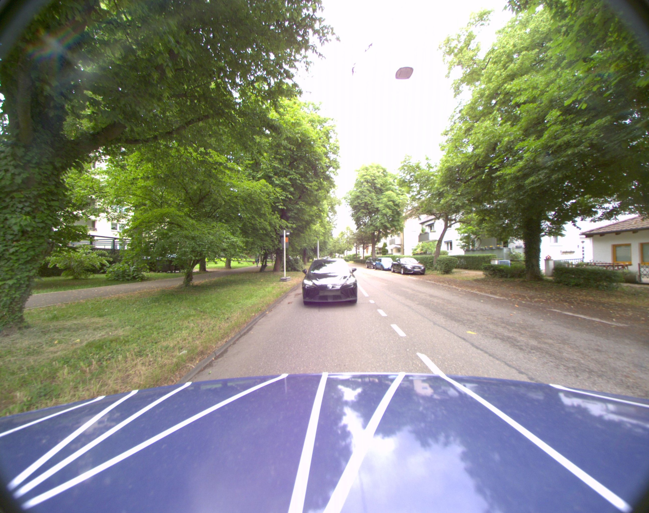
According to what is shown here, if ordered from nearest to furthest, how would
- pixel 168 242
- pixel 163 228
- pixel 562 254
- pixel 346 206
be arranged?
pixel 163 228 → pixel 168 242 → pixel 562 254 → pixel 346 206

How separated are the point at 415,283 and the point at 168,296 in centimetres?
1231

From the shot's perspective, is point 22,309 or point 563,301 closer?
point 22,309

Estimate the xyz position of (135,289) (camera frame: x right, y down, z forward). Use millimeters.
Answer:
(-8609, 1377, 10309)

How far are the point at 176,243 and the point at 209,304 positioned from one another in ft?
6.71

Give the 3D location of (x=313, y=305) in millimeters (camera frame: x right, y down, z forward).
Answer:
(-372, 1412, 6956)

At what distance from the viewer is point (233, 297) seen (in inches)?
340

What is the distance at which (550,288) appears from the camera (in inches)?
375

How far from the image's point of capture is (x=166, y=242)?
6383 mm

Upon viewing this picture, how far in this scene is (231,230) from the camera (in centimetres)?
1039

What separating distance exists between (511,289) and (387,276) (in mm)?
8258

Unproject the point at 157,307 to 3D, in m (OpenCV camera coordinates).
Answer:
(-4.95, 1.43, 6.70)

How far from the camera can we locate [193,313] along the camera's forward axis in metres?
6.08

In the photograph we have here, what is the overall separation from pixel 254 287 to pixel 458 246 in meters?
22.0

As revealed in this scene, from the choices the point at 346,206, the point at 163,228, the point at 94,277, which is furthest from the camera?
the point at 346,206

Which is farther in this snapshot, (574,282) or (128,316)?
(574,282)

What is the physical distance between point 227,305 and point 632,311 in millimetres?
11759

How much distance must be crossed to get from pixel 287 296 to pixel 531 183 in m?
9.07

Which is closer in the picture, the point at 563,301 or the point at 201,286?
the point at 563,301

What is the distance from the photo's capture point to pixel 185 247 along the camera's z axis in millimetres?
6555

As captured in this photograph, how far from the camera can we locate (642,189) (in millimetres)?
8680

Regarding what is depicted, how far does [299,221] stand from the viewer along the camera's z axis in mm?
17099

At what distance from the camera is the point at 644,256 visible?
1219cm
